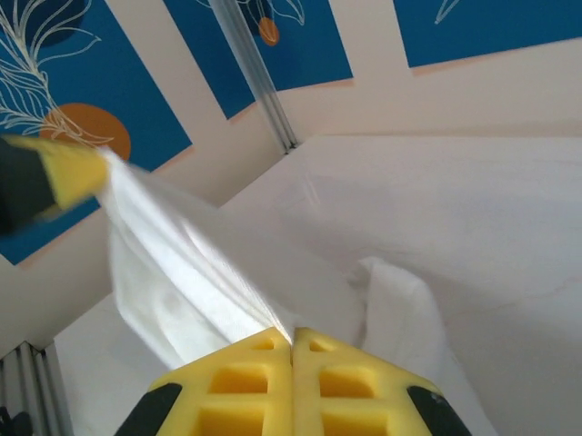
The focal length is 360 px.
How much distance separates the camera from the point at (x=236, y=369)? 7.2 cm
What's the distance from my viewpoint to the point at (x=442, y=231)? 44.5 cm
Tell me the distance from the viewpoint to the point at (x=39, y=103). 61.3 cm
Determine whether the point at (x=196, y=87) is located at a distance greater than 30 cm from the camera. yes
